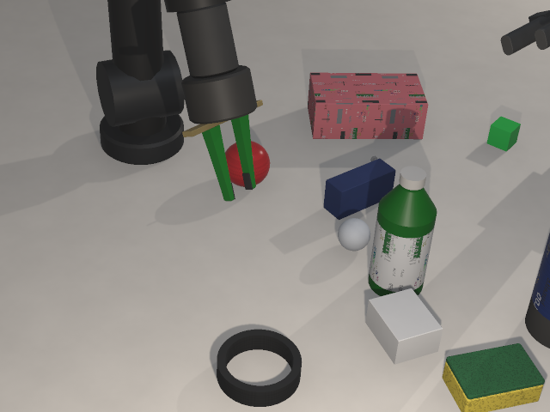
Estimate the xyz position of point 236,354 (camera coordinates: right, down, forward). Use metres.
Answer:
(-0.044, 0.170, 1.079)

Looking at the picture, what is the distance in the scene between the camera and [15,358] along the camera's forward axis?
106.2cm

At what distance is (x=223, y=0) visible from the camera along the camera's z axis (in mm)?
961

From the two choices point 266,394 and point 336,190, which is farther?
point 336,190

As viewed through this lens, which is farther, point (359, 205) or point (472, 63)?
point (472, 63)

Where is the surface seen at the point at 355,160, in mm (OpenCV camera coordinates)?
(119, -67, 1400)

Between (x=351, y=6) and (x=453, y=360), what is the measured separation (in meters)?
0.951

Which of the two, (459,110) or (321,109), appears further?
(459,110)

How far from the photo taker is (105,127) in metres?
1.378

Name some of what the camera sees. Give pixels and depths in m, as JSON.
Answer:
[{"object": "bottle", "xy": [402, 235], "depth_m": 1.101}, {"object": "box", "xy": [403, 325], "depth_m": 1.075}]

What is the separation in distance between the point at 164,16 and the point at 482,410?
101.4 cm

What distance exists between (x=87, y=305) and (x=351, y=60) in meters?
0.726

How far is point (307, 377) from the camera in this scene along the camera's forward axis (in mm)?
1059

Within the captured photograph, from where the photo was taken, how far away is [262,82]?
1.569 m

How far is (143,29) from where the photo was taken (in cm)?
126.9

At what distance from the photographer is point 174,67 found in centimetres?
132.9

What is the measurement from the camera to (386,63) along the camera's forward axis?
164.1 centimetres

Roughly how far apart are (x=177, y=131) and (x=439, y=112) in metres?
0.434
